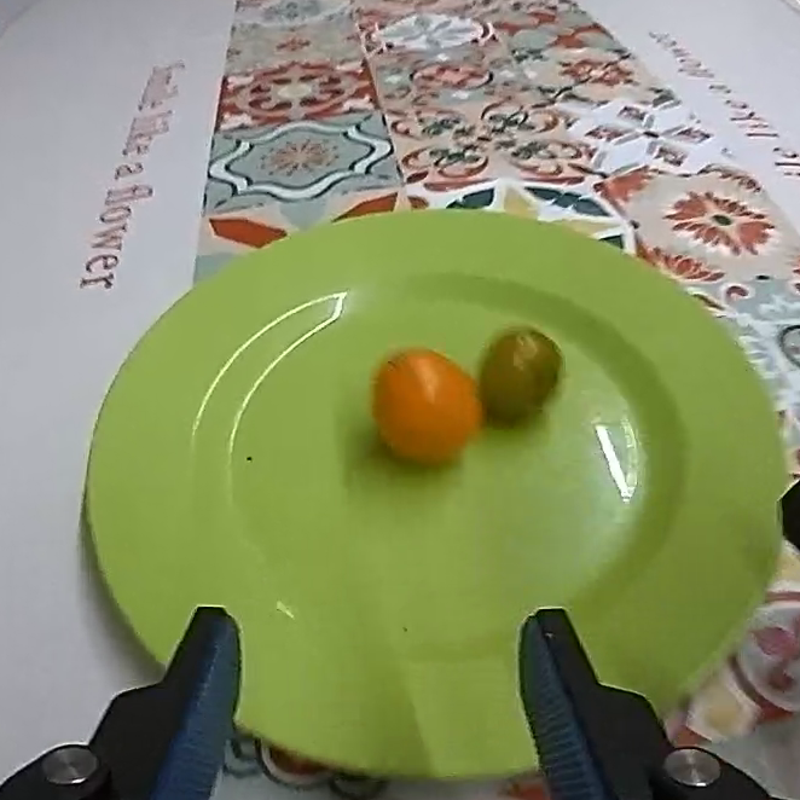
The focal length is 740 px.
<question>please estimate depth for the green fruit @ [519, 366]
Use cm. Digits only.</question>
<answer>23.0</answer>
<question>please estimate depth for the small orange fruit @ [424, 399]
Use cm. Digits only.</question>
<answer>21.6</answer>
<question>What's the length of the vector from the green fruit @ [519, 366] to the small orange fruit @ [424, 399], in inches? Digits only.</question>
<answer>1.4</answer>
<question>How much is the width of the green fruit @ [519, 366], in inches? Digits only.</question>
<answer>1.0</answer>
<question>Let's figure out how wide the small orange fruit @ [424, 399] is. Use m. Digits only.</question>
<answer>0.033</answer>
